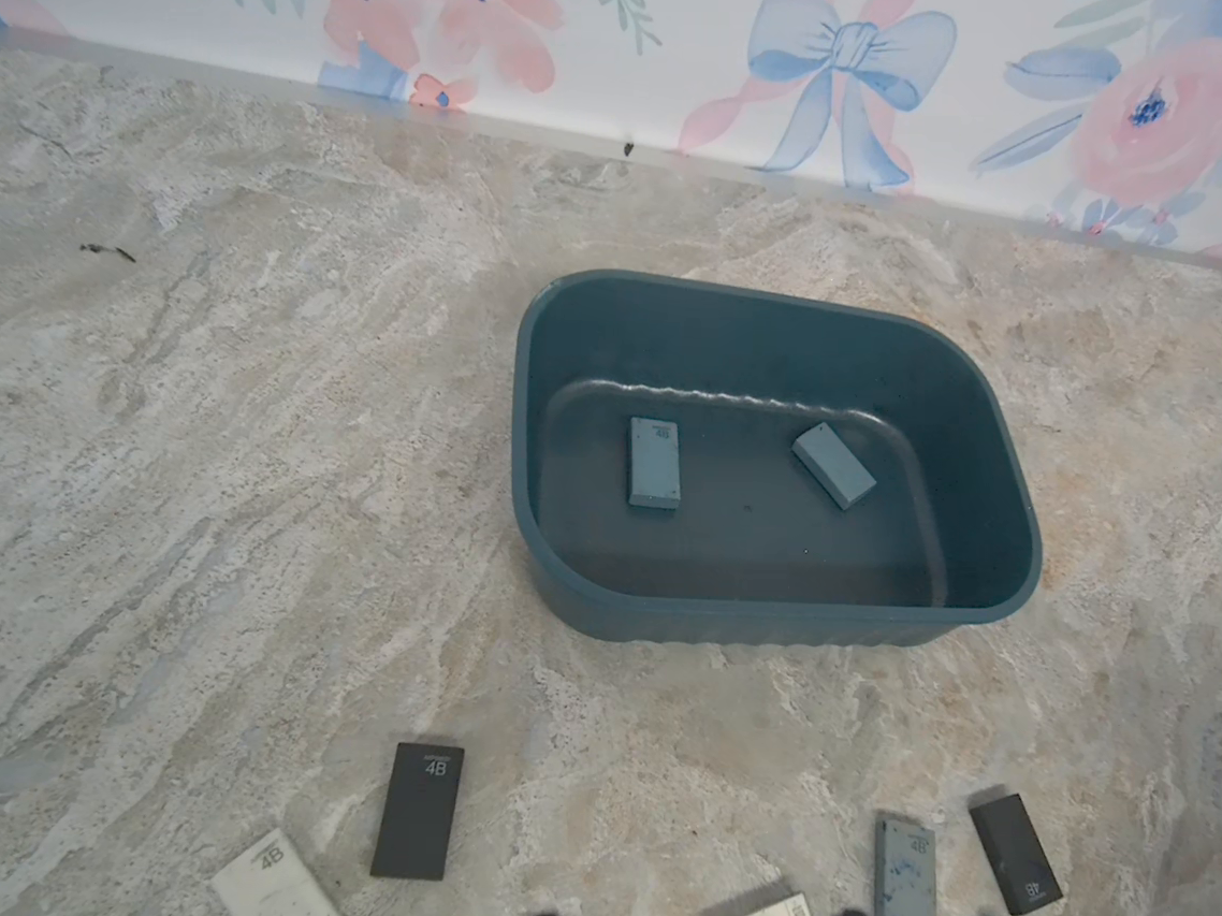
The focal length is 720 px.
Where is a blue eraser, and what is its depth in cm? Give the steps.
Location: (843, 476)
Endpoints: (806, 432), (860, 497)
Apparent span = √((860 − 806)² + (497 − 432)²) = 85 px
Physical span ≈ 4.5 cm
Distance = focal length × physical span / apparent span = 720 × 4.5 / 85 = 38.1 cm
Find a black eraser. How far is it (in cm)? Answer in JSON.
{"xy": [413, 833], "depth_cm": 26.4}
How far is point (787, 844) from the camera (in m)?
0.310
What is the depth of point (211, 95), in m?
0.404
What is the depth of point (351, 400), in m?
0.345
